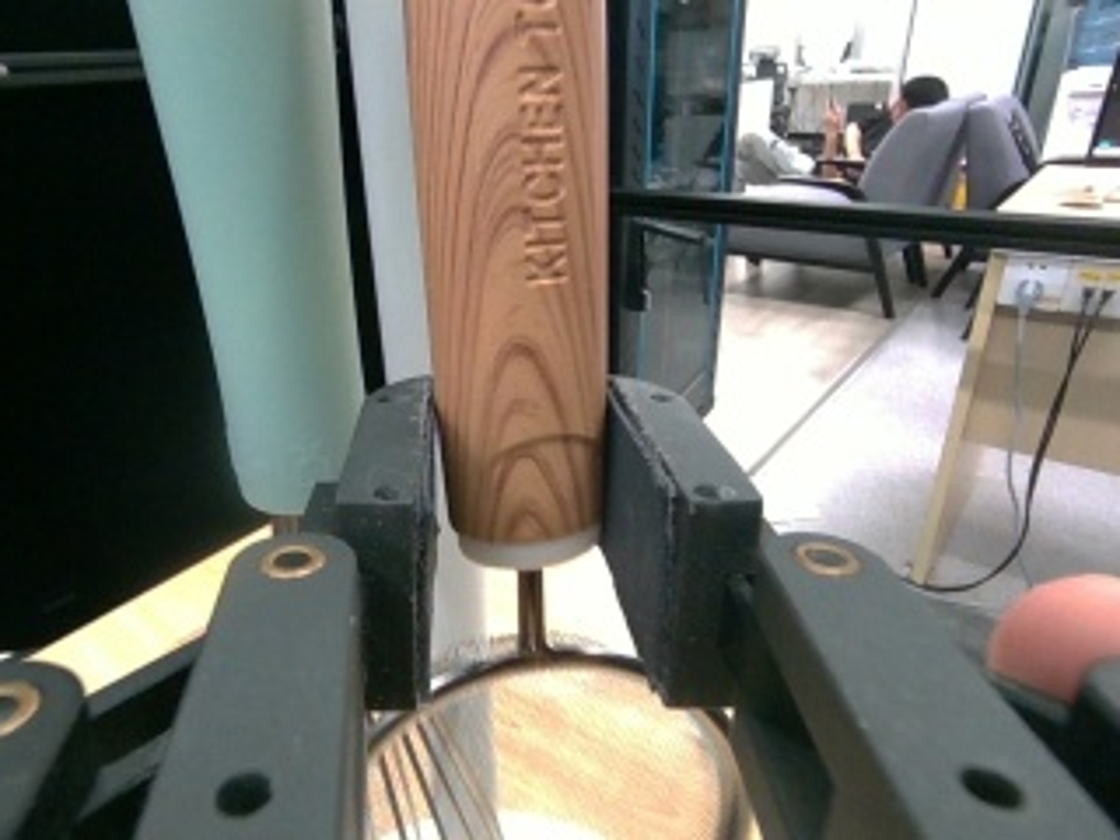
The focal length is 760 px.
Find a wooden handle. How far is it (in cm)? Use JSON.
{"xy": [505, 54], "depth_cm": 8.5}
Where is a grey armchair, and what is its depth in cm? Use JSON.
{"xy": [915, 159], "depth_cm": 276.7}
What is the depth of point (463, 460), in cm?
9.9
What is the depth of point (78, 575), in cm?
121.6
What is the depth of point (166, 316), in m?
1.216
